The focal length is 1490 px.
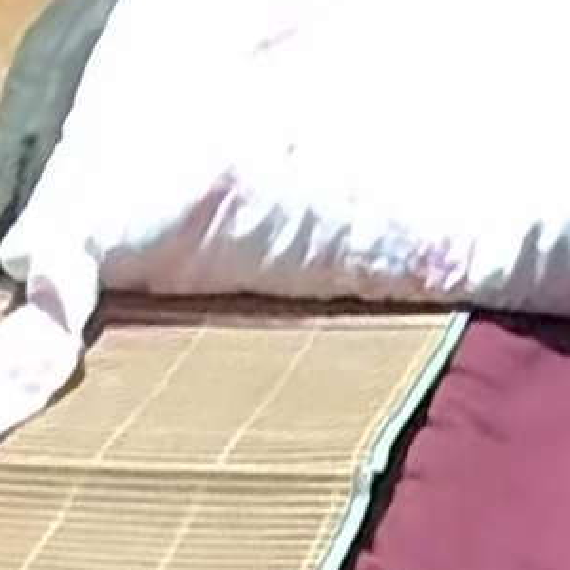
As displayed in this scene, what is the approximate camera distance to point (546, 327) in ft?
2.699

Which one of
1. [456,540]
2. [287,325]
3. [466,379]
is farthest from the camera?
[287,325]

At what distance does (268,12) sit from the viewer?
976mm

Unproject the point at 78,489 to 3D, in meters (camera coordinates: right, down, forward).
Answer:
(-0.100, 0.100, 0.732)

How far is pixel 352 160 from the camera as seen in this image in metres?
0.843

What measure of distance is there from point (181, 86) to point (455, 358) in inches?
10.90

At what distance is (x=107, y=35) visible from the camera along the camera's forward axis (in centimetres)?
102.9

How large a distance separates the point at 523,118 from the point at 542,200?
72 millimetres

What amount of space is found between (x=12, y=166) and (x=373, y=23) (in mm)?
252

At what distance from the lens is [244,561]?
653mm

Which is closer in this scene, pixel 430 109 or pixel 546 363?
pixel 546 363

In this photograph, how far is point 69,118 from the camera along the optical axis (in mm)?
983

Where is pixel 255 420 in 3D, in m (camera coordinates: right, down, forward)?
(-0.015, 0.069, 0.758)

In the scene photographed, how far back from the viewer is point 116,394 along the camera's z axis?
2.708ft

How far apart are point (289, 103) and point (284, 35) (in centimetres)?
8.0

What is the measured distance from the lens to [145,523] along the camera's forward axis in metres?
0.696

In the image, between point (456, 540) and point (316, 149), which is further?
point (316, 149)

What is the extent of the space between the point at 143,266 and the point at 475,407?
239mm

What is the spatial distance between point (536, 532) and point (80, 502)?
21.8 centimetres

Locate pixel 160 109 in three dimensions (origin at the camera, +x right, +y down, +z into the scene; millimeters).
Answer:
(-77, -109, 939)

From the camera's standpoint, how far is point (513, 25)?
991 mm

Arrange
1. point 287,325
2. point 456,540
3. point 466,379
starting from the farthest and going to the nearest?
point 287,325 > point 466,379 > point 456,540
